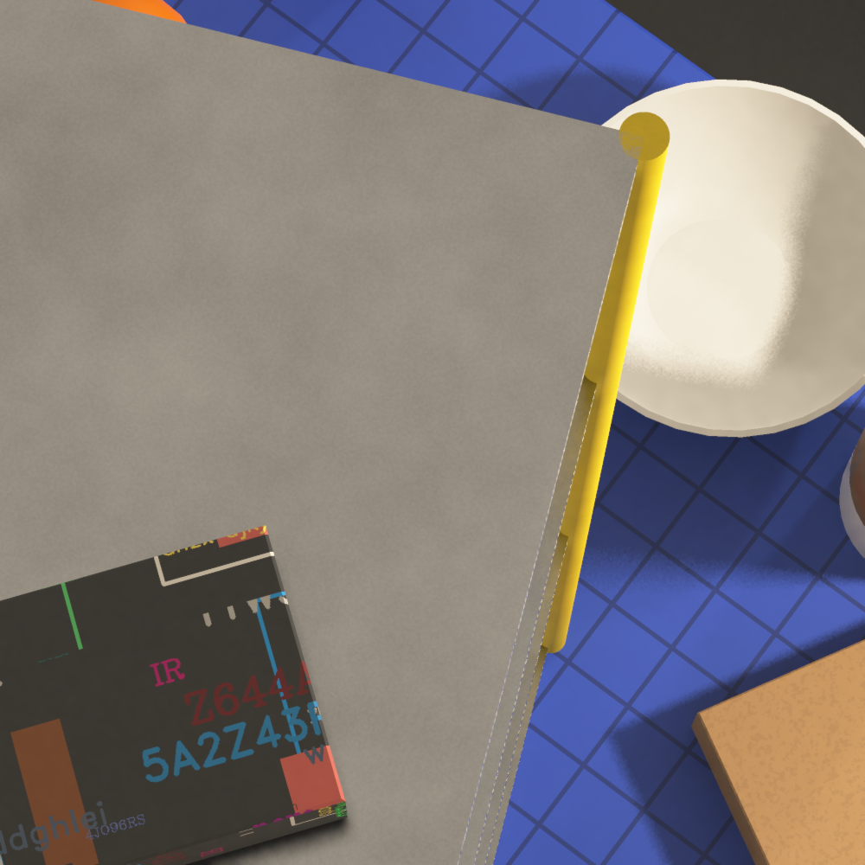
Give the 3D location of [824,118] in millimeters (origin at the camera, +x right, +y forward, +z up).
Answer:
(174, 1627, 139)

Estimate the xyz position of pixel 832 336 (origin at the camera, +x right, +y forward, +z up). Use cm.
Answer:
(17.9, 164.3, 4.3)

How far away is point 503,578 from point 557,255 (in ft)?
0.283

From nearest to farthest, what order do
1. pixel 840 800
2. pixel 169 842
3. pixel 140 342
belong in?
pixel 169 842 → pixel 140 342 → pixel 840 800

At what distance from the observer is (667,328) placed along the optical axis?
5.427ft

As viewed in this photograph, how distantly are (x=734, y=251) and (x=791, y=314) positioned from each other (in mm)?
39

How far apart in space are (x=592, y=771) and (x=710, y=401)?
0.566 ft

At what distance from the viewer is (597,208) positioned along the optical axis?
950mm

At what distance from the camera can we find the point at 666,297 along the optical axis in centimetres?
165.8

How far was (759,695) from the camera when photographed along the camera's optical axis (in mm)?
1580

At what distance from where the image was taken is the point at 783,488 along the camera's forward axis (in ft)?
5.382

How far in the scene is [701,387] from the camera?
164.2 centimetres

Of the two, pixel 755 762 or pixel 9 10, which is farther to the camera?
pixel 755 762

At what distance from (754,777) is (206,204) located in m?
0.684

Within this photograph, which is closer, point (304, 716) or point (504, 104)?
point (304, 716)

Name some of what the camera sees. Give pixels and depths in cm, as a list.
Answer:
- bowl [749,263]: 166.2 cm

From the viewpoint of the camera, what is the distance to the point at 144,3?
1625 millimetres

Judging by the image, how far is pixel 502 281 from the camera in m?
0.945
